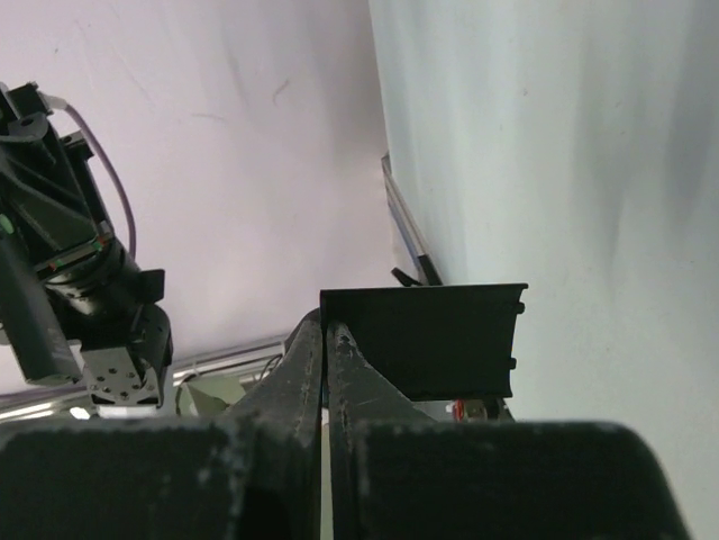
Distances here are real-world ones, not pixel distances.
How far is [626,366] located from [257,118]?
1.774 feet

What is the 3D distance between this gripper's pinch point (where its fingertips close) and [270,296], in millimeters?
652

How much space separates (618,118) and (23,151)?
0.890 feet

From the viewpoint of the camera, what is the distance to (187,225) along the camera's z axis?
2.241ft

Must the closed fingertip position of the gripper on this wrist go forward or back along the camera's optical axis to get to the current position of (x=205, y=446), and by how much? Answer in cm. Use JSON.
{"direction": "back", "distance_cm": 11.7}

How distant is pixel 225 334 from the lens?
2.693 feet

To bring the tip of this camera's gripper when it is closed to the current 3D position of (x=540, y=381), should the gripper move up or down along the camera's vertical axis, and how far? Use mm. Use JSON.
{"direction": "down", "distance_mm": 41}

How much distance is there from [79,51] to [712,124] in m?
0.614

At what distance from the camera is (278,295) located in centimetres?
78.8

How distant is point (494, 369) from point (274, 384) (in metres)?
0.085

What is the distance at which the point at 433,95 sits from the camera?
343 millimetres

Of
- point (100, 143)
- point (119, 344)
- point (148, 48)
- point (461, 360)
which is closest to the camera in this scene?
point (461, 360)

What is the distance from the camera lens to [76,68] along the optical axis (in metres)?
0.537

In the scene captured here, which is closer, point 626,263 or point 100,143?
point 626,263

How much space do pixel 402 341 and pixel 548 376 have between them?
0.432 feet

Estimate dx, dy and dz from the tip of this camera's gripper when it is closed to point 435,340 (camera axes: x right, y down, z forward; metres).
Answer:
(0.033, 0.004, -0.001)

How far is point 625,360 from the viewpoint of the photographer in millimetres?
172

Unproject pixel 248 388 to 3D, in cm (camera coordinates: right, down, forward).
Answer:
(-19.8, 21.0, 84.6)

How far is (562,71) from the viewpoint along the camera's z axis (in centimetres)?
17.0

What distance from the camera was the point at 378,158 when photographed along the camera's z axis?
674 millimetres

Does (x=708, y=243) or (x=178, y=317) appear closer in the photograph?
(x=708, y=243)

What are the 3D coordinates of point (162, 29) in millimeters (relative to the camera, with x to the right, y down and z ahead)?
(-224, -272, 531)

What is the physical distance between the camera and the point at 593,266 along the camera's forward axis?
7.05 inches

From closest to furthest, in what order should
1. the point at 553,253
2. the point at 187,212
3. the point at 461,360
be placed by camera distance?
the point at 461,360
the point at 553,253
the point at 187,212

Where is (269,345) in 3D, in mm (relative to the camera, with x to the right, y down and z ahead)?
(-160, 133, 838)

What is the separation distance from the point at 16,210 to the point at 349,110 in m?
0.469
